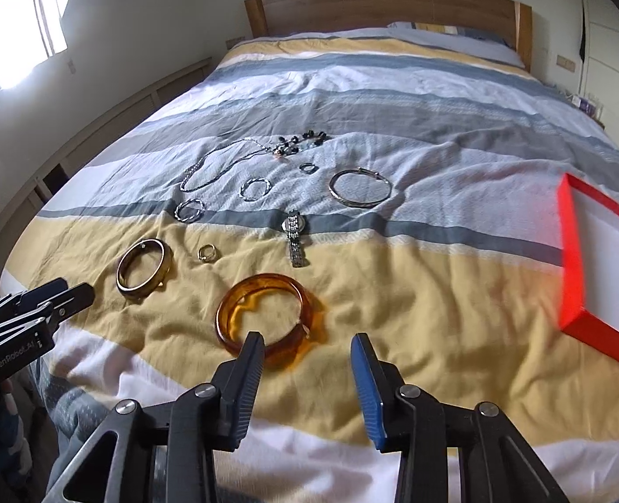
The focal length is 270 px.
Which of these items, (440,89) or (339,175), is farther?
(440,89)

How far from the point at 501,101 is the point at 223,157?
64.9 centimetres

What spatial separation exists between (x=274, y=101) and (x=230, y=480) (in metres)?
0.659

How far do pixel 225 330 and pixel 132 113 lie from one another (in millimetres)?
1692

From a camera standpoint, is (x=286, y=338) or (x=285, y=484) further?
(x=286, y=338)

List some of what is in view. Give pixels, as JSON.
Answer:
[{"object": "window", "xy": [7, 45]}, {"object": "red box", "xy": [574, 278]}]

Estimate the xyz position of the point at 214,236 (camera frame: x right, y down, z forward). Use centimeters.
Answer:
(-10.0, -1.7, 27.5)

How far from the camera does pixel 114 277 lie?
0.844 ft

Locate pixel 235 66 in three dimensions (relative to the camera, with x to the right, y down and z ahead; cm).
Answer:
(-36.5, -93.5, 108.8)

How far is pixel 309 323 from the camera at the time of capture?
185 mm

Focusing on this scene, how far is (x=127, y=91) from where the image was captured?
1.124m

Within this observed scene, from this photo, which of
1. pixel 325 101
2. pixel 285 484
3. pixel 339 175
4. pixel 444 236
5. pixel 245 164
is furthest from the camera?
pixel 325 101

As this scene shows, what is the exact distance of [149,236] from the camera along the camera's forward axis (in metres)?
0.289

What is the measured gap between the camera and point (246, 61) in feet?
3.573

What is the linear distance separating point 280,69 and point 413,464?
1148 mm

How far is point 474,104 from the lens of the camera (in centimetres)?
44.0

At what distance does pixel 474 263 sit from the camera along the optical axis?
7.92 inches

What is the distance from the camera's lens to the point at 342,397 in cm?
15.1
